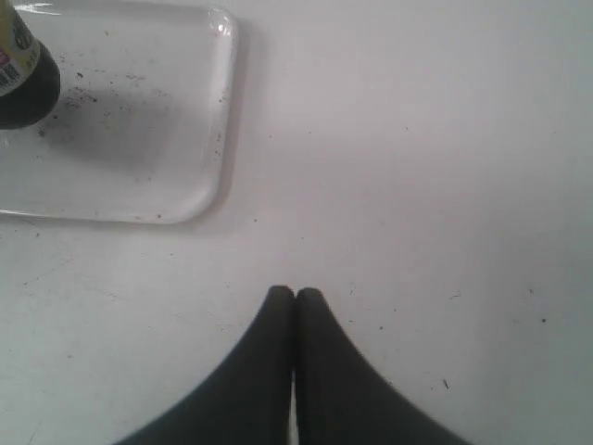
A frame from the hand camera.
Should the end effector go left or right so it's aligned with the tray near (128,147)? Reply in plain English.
Pretty sure it's left.
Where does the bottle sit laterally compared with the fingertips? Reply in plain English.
Just about 15.9 centimeters left.
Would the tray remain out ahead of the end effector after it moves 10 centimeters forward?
Yes
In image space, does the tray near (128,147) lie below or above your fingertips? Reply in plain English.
The tray near (128,147) appears above the fingertips in the photo.
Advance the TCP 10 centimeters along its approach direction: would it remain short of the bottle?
Yes
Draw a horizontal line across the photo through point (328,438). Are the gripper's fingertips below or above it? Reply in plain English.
The gripper's fingertips appear above point (328,438) in the photo.
